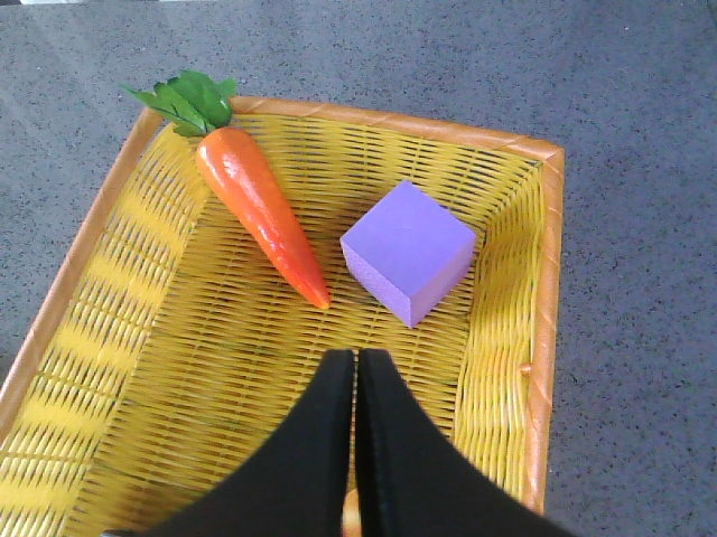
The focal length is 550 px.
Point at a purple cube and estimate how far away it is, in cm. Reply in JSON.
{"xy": [409, 251], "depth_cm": 33.2}
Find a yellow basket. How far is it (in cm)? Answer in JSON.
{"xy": [170, 349], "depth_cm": 37.8}
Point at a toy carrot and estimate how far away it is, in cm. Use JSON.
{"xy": [232, 162], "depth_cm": 36.3}
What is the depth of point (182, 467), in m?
0.346
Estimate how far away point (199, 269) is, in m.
0.401
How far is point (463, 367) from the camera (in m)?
0.360
